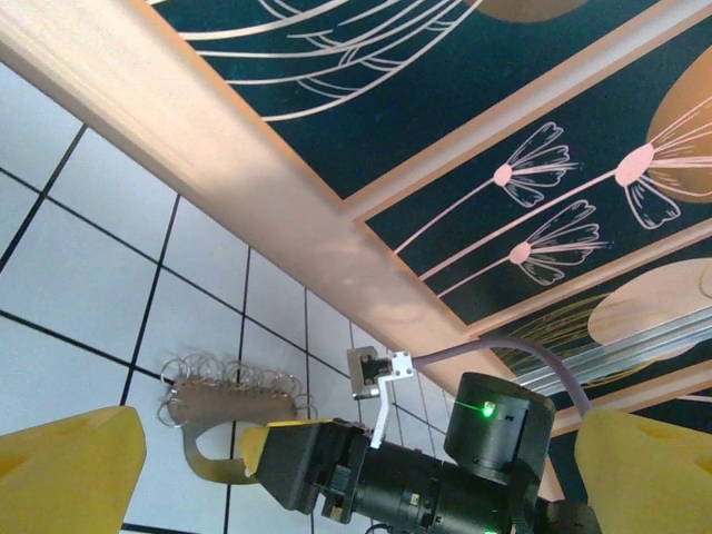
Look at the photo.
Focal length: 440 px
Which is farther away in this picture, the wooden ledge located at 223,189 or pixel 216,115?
the wooden ledge located at 223,189

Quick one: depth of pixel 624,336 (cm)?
82.2 cm

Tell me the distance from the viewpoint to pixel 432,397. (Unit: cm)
76.6 cm

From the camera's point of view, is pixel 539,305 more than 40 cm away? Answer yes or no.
yes

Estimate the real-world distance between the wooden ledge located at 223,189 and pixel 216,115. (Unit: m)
0.088 m

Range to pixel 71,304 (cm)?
29.9 cm

